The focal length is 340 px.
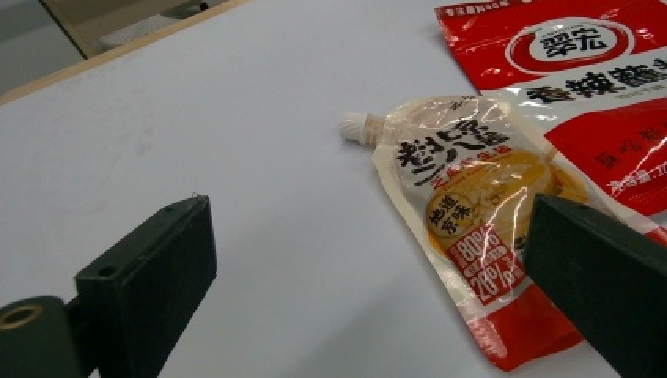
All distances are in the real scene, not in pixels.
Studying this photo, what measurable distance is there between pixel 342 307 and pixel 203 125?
18.4cm

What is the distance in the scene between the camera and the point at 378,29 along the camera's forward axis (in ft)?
1.052

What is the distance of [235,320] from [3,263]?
16.2cm

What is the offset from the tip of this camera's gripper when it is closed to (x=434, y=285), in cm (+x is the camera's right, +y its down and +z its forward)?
(3.8, 3.8, 4.6)

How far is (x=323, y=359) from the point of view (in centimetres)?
14.6

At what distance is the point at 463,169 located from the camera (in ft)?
0.585

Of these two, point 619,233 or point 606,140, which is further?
point 606,140

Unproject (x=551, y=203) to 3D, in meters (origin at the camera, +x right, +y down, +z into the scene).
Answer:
(0.055, 0.004, 0.086)

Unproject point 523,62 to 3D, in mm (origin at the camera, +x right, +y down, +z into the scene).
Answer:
(139, -93, 248)

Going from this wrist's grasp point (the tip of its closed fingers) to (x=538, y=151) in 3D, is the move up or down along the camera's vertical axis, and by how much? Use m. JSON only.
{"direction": "up", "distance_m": 0.027}

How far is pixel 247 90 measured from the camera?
11.37 inches

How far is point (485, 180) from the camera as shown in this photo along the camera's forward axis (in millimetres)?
168

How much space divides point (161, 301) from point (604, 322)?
0.301 feet

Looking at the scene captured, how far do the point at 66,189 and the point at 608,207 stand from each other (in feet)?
1.072

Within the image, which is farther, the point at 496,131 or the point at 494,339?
the point at 496,131

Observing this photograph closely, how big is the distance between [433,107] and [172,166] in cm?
18.5

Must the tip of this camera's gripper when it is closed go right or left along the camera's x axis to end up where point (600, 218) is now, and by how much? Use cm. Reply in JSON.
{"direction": "right", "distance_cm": 5.2}

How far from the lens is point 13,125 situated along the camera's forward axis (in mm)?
310

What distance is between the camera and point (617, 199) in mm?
157

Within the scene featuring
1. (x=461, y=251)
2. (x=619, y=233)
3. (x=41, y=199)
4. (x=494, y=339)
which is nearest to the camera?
(x=619, y=233)

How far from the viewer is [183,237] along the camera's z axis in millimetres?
75

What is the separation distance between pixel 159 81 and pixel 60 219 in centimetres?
15.7

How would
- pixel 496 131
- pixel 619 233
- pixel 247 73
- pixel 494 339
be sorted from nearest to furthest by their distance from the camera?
1. pixel 619 233
2. pixel 494 339
3. pixel 496 131
4. pixel 247 73

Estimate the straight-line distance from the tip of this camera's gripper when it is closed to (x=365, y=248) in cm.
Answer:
6.8

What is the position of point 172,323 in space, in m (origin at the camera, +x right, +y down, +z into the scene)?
(-0.034, 0.028, 0.071)

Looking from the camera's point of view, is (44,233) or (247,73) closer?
(44,233)

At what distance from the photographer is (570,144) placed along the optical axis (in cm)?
18.2
